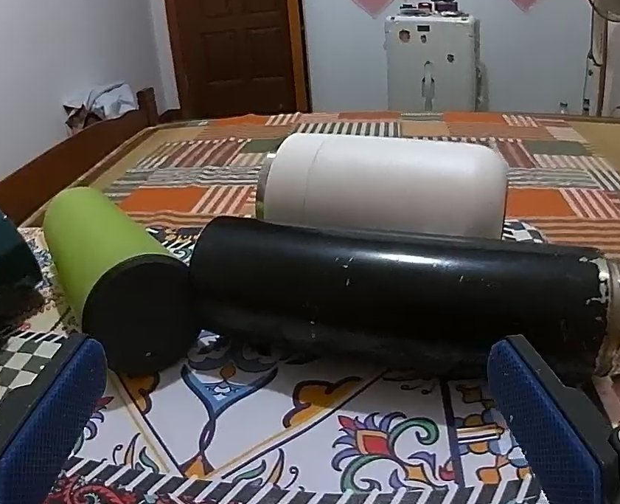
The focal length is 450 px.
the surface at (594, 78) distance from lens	156.1 cm
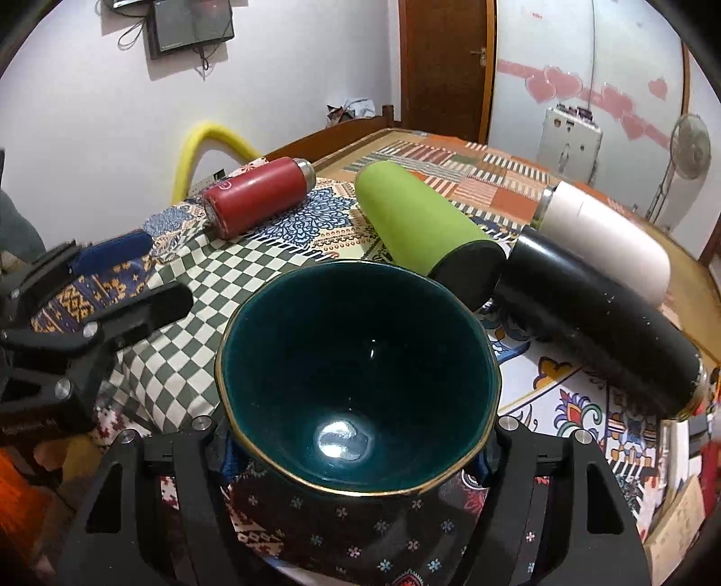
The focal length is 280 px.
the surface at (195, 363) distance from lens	16.7 cm
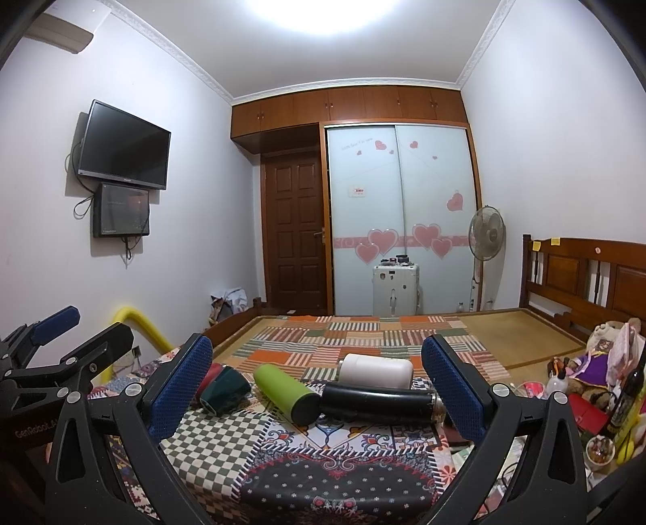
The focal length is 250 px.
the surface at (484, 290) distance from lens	192.8 cm
